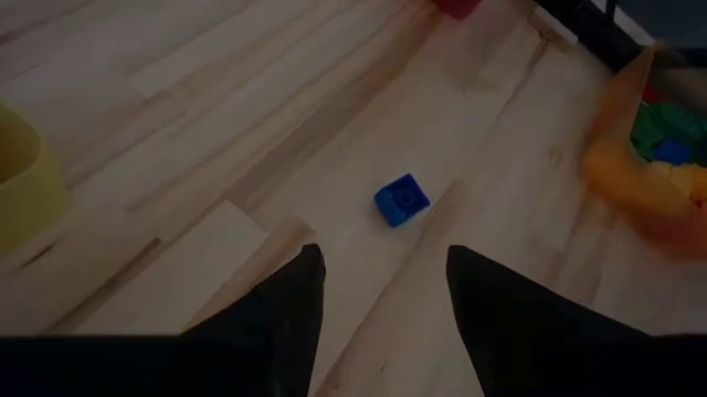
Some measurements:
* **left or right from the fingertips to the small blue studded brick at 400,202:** Right.
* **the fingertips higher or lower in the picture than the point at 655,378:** Higher.
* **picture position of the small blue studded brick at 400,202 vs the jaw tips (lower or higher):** Higher.
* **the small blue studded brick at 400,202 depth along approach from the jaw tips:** 17.5 centimeters.
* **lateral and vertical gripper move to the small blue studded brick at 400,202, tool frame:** 2.5 centimeters to the right / 4.4 centimeters down.
